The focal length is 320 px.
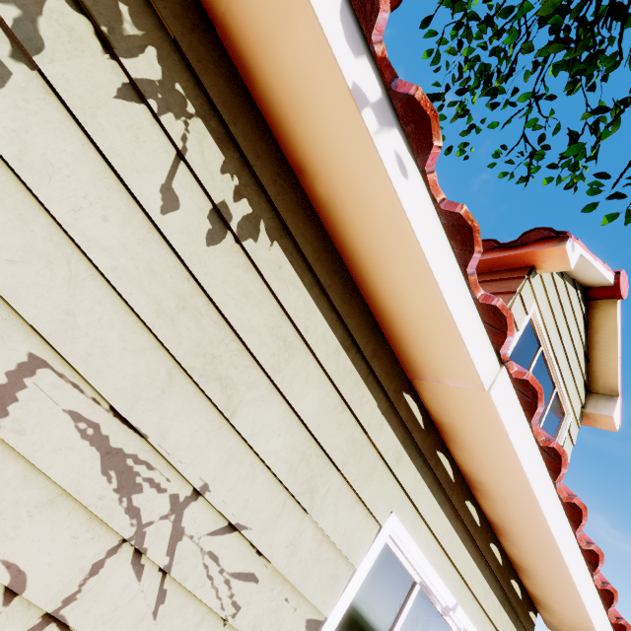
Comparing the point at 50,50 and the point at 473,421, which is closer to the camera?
the point at 50,50

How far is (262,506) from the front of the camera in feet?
4.59

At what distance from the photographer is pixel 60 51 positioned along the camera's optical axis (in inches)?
40.5

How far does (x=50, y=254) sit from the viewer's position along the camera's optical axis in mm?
1007

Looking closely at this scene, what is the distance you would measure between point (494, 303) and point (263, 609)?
1762mm

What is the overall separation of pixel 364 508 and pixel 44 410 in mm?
1561

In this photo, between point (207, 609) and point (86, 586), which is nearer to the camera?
point (86, 586)

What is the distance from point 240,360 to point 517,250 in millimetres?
3075

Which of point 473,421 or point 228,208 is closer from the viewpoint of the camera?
point 228,208

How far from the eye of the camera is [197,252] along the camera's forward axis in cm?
126

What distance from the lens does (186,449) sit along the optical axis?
122 centimetres

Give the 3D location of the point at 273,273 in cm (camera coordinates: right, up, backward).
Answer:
(-19, 19, -145)

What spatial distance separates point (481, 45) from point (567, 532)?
169 inches

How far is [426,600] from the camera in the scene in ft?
6.94

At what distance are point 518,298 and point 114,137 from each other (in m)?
3.13

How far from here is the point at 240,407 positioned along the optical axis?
1.35 meters

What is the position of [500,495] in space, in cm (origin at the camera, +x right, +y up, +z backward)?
(124, -121, -212)

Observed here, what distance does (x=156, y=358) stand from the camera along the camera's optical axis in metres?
1.17

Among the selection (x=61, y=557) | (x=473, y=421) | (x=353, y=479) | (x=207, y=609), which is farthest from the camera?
(x=473, y=421)

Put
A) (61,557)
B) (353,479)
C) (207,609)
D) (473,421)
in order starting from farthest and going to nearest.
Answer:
(473,421), (353,479), (207,609), (61,557)

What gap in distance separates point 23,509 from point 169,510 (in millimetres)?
431

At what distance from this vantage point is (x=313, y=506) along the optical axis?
1.54 m

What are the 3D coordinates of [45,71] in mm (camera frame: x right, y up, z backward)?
(-856, 775, -1002)
